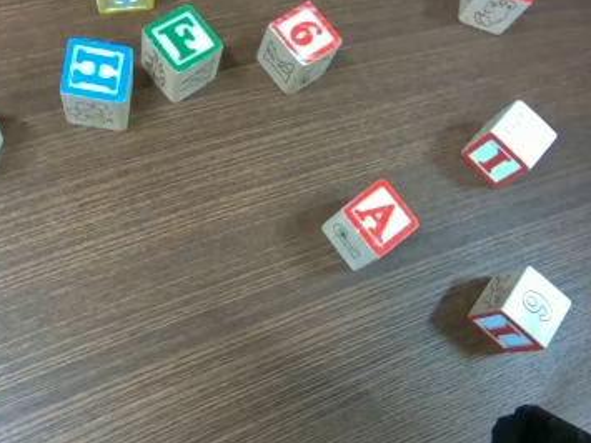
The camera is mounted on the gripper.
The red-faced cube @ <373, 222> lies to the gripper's right.
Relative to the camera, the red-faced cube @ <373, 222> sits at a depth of 25.4 centimeters.
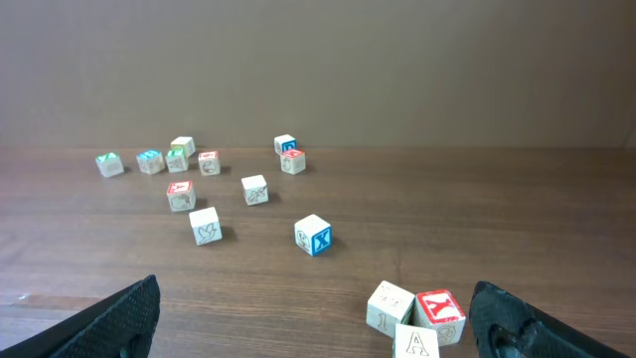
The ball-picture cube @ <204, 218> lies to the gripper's left.
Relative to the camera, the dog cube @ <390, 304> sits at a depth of 26.0 centimeters.
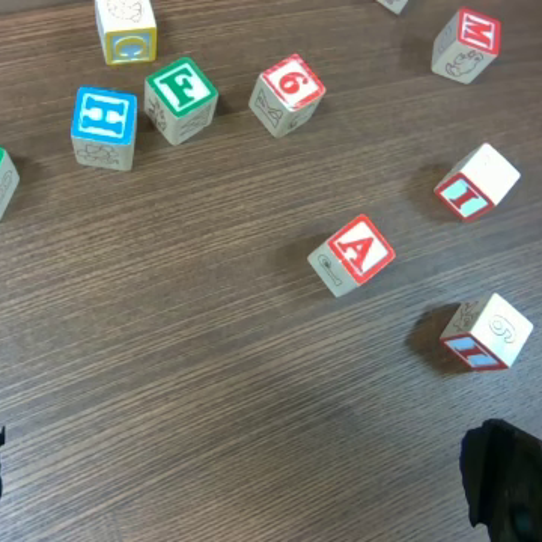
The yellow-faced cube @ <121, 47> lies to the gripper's left.
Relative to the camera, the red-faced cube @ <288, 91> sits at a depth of 27.2 centimeters.
